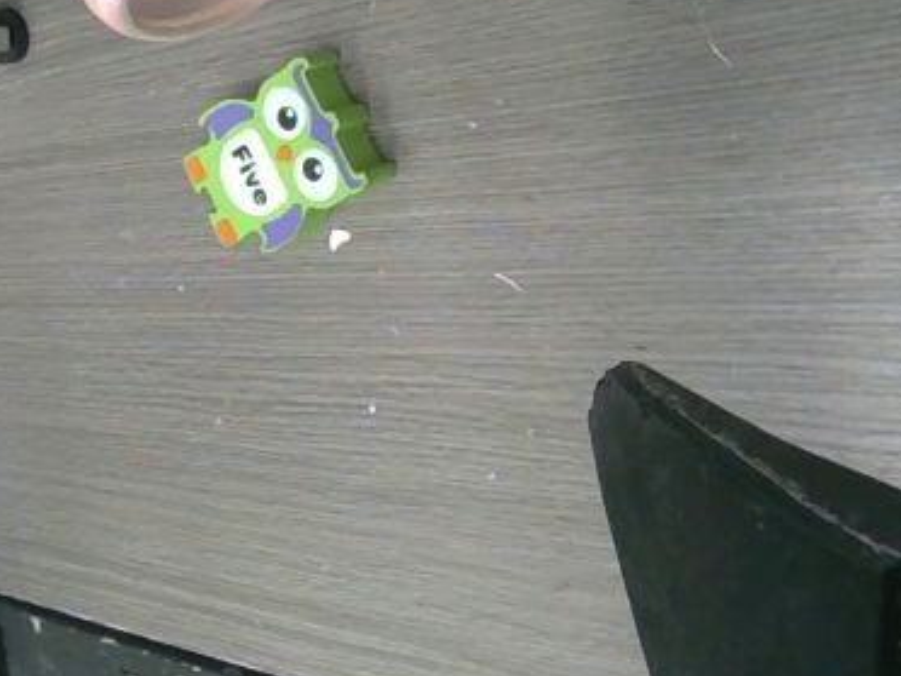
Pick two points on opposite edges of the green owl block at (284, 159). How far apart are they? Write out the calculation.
Physical size ≈ 4.5 cm
Endpoints: (250, 99), (316, 215)
Apparent size = √((316 - 250)² + (215 - 99)²) = 133 px
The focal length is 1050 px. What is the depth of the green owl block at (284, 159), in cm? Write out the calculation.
Distance = focal length × physical size / apparent size = 1050 × 4.5 / 133 = 35.5 cm
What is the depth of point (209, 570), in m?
0.458
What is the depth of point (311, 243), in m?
0.379
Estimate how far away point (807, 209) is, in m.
0.278
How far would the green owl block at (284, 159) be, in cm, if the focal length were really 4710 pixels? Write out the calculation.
Distance = focal length × physical size / apparent size = 4710 × 4.5 / 133 = 159.4 cm
